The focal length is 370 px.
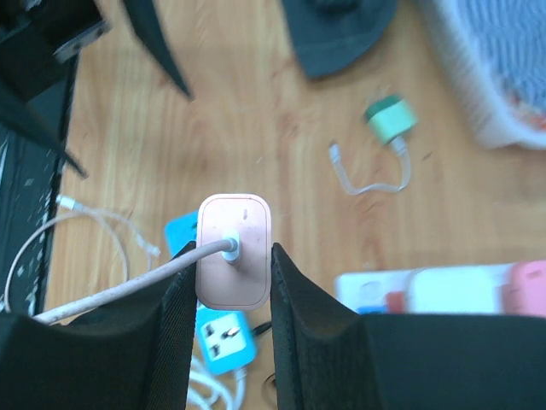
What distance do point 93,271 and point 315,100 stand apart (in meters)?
0.328

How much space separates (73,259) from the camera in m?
0.399

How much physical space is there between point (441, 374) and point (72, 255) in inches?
17.41

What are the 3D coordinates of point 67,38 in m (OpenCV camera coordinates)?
(-0.148, -0.120, 0.253)

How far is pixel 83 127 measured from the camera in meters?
0.440

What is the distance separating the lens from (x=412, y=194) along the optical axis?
1.399 ft

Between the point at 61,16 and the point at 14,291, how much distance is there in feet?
1.003

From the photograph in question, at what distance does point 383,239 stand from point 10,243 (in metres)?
0.422

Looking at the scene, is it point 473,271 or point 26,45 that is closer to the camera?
point 26,45

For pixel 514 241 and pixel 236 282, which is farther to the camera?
pixel 514 241

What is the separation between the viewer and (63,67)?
25.8 cm

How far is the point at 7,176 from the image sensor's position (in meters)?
0.419

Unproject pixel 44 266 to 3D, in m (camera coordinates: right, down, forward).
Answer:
(-0.258, 0.069, 0.398)

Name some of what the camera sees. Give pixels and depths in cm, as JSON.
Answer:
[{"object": "pink plug", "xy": [234, 221], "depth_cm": 13.0}]

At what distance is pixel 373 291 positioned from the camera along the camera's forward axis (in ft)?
1.209

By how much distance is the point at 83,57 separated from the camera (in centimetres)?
46.5

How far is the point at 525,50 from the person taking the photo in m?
0.414

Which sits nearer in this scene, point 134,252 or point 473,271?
point 473,271
